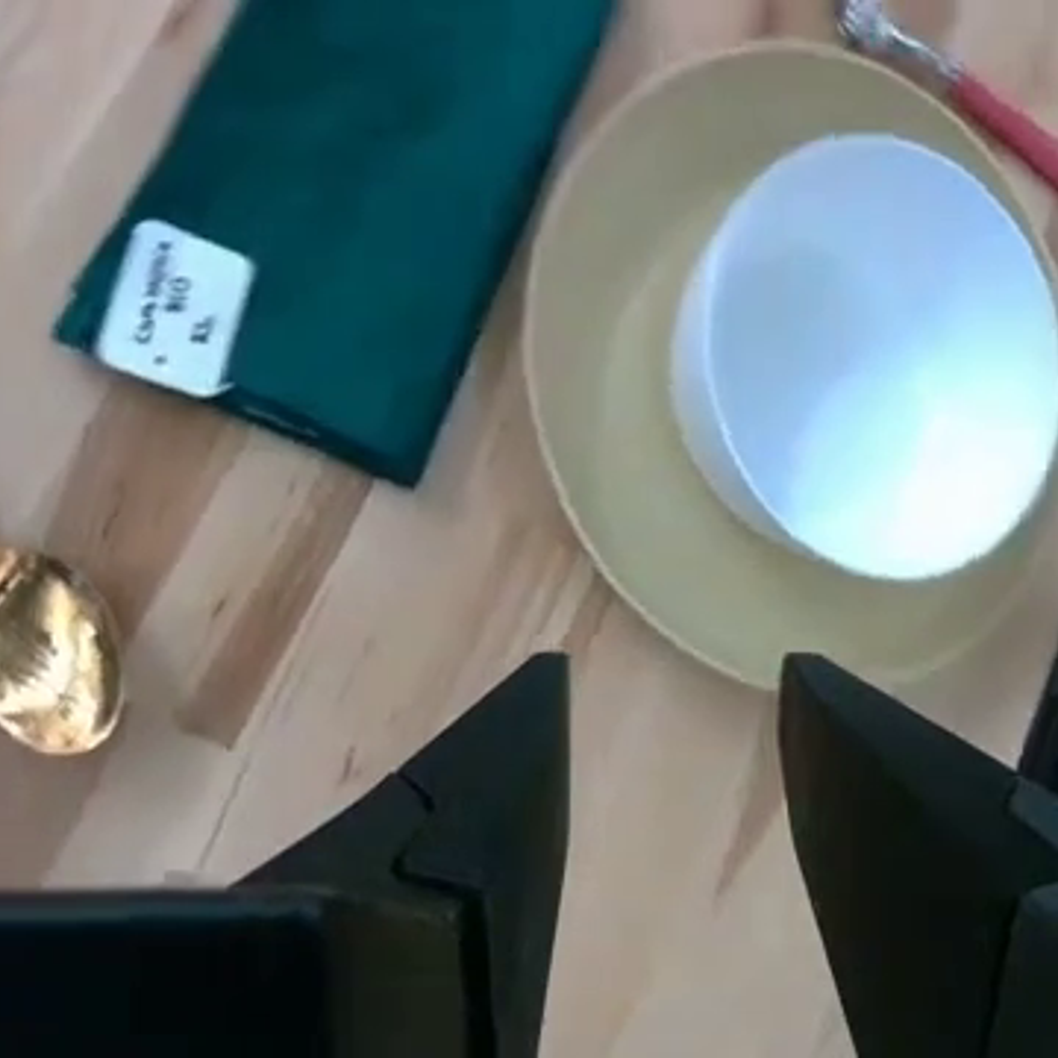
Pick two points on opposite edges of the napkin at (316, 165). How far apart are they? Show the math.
Physical size ~ 11.6 cm
Edge pixels: (182, 110), (514, 247)
Apparent size = sqrt((514 - 182)**2 + (247 - 110)**2) = 359 px
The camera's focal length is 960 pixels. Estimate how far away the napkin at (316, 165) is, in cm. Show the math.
Distance from the camera = focal length * physical size / apparent size = 960 * 11.6 / 359 = 31.0 cm
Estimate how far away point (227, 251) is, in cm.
30.7
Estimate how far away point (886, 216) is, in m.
0.37
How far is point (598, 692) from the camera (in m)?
0.36
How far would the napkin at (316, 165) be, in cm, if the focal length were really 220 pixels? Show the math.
Distance from the camera = focal length * physical size / apparent size = 220 * 11.6 / 359 = 7.1 cm
